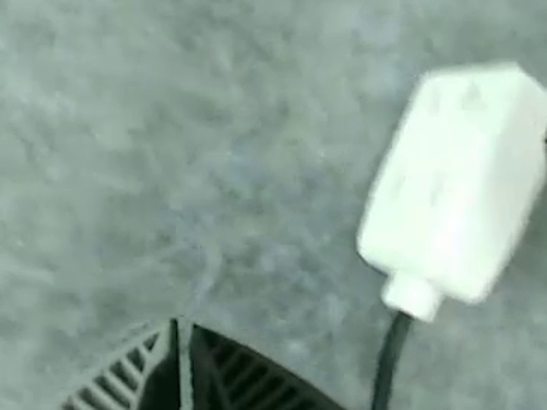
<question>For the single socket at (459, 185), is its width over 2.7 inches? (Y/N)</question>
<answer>N</answer>
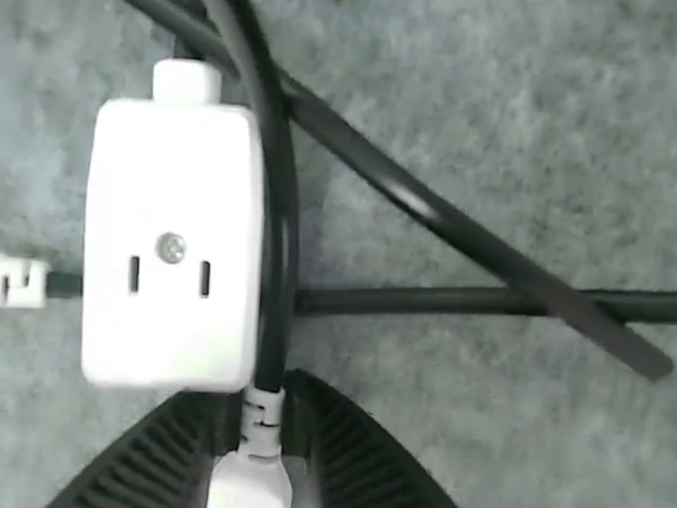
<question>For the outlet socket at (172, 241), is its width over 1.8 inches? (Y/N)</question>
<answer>N</answer>
